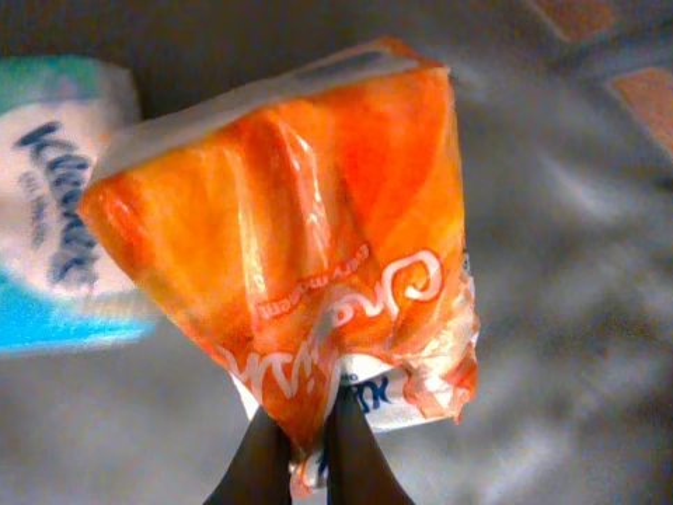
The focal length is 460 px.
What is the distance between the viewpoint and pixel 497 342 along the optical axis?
151 millimetres

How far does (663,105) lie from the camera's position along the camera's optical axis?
0.138 meters

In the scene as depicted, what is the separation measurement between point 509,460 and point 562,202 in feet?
0.302

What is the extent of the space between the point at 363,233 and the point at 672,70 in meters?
0.119

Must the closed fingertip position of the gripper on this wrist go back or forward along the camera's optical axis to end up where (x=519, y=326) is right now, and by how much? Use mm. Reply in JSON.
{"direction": "forward", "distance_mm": 56}

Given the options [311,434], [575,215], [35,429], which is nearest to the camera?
[311,434]

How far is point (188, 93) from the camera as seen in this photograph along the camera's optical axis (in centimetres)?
12.2

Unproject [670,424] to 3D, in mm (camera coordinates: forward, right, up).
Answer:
(166, 119, -61)

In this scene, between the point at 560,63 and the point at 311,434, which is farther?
the point at 560,63

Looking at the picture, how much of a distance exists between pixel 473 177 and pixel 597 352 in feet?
0.249

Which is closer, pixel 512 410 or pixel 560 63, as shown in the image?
pixel 560 63

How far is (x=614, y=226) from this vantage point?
0.146 meters

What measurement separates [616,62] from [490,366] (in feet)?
0.324

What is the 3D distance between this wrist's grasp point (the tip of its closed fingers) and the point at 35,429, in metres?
0.083

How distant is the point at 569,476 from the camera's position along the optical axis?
16.8cm

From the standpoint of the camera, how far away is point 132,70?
0.119 m

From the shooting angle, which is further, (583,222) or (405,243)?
(583,222)

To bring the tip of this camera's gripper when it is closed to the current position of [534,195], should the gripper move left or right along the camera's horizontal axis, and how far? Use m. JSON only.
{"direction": "right", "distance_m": 0.066}

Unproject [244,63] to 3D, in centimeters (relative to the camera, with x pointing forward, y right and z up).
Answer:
(12.3, -2.5, 5.1)

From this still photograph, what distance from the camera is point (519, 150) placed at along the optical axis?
137 mm

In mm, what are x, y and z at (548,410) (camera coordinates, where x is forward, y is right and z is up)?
(160, 73, -55)

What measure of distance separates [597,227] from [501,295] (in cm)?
3.6

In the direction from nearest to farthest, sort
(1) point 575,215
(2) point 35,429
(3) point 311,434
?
1. (3) point 311,434
2. (2) point 35,429
3. (1) point 575,215

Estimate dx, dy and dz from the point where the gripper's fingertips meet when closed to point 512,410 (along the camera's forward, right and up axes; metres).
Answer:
(0.064, 0.066, -0.020)

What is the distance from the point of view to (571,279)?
0.149 metres

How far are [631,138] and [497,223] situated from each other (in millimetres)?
47

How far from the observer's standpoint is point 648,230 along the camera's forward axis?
14.7 centimetres
